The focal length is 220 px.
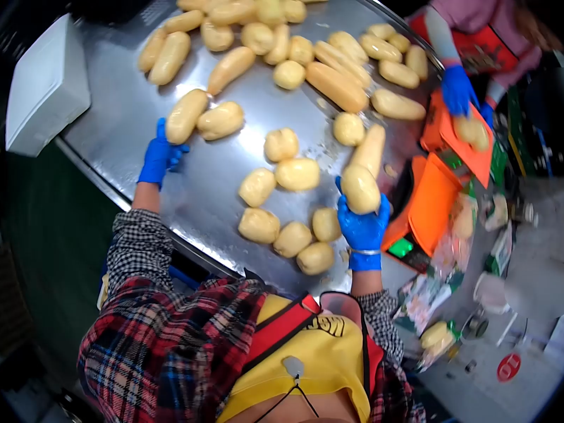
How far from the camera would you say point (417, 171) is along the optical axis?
1.696 feet

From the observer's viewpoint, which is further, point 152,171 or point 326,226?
point 326,226

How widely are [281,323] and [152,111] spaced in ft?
1.892

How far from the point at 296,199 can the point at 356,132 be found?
8.70 inches

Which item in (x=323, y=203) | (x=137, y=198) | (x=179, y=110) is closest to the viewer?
(x=137, y=198)

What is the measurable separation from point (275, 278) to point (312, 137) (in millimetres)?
366

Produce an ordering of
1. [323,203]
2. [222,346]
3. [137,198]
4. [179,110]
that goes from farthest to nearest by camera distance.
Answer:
[323,203], [179,110], [137,198], [222,346]

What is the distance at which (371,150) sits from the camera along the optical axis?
0.488 m

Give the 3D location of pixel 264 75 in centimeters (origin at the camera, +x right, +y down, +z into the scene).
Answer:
(-4.2, -35.4, 48.4)

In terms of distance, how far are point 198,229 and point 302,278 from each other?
291 mm

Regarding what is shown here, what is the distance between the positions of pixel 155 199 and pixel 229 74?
0.331m

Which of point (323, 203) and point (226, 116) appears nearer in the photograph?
point (226, 116)

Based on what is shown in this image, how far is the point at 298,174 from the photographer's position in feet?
1.540

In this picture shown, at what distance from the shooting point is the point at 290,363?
17.5cm

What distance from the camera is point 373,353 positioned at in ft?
0.670

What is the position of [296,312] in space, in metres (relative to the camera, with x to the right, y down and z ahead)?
(0.019, 0.127, 0.253)

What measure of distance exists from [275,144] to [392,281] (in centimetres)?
53.0

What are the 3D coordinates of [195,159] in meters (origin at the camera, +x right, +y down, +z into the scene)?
(-0.207, -0.125, 0.485)

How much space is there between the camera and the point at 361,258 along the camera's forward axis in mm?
403

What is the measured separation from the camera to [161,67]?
0.406 meters

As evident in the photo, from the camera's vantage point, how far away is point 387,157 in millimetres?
559

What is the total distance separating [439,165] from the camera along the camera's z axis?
1.463ft

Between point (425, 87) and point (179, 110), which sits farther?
point (425, 87)
